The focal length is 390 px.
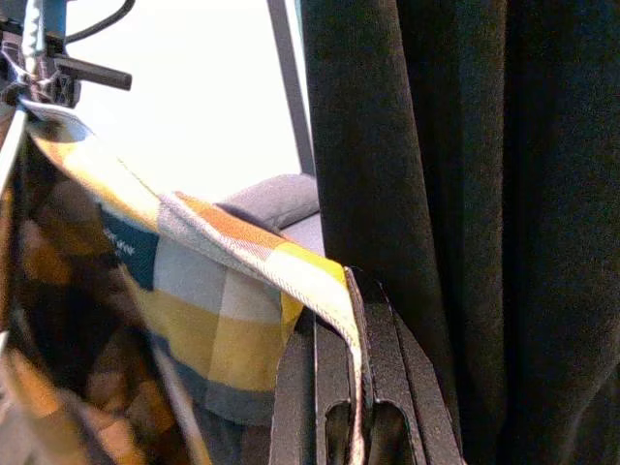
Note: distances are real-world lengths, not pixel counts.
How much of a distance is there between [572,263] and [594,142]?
2.6 cm

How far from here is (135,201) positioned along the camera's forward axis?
4.08 inches

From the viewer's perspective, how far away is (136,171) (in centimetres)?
11.2

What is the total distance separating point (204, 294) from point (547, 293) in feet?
0.29

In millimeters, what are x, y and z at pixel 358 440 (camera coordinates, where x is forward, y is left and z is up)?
(66, -9, -37)

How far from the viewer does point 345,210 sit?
0.332 feet

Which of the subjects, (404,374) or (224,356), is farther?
(224,356)

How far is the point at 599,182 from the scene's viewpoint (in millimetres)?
77

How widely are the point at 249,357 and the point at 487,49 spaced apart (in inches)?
3.91

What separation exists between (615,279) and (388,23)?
0.07 m

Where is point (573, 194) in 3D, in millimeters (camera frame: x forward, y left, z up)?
(80, -55, 6)

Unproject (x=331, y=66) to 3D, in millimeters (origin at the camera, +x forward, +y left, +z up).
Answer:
(84, -5, 34)

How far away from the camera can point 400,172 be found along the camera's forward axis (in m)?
0.09

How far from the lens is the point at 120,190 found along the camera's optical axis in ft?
0.36

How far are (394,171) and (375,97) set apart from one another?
17mm

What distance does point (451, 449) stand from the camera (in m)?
0.06

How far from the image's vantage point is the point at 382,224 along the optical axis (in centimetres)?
10.0

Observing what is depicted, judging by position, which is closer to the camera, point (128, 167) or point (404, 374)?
point (404, 374)

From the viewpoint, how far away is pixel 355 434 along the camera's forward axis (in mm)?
66

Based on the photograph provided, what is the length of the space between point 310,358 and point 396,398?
1.7 cm
